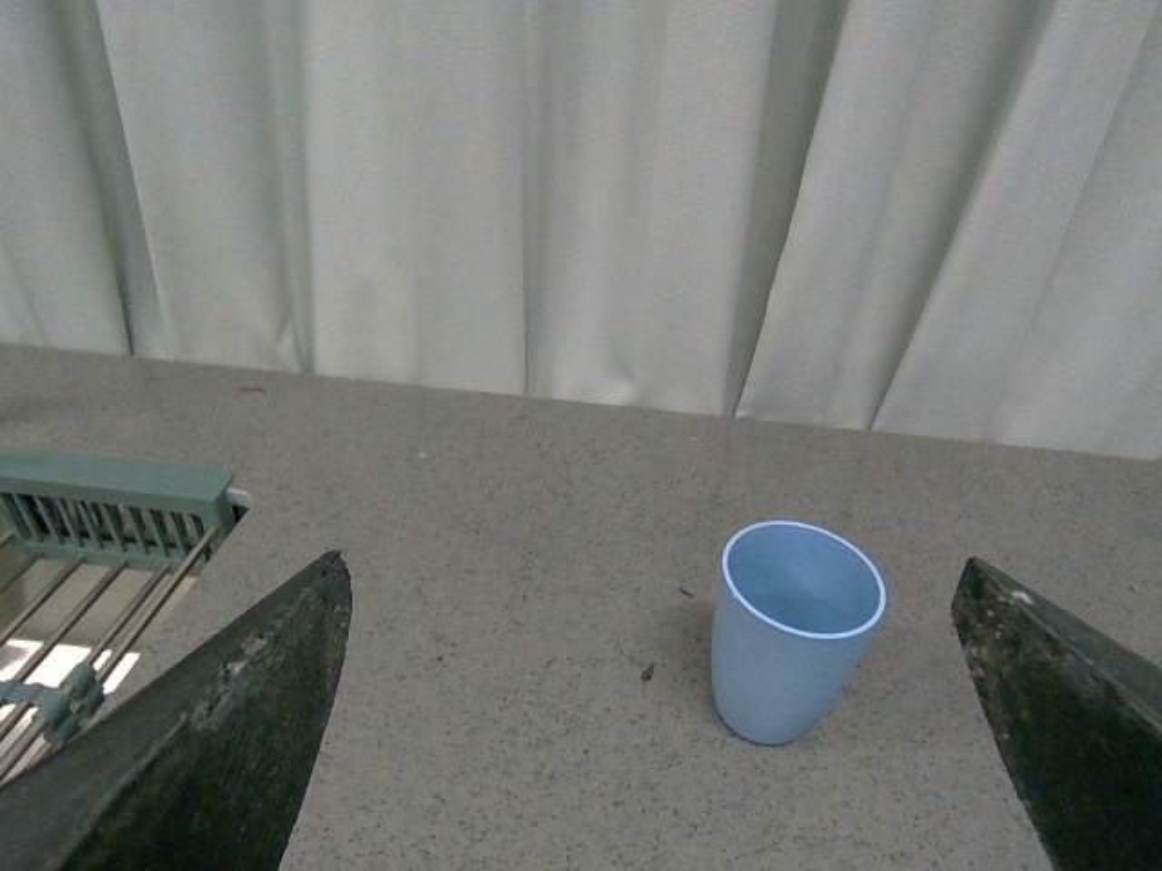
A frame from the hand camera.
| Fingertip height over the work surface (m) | 0.27 |
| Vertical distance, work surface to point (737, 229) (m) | 0.18 |
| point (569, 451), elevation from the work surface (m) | 0.00 |
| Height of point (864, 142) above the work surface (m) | 0.25 |
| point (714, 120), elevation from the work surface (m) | 0.26 |
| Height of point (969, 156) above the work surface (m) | 0.24 |
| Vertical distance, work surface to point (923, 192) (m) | 0.21 |
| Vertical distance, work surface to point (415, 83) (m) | 0.26 |
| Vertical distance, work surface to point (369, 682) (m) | 0.00 |
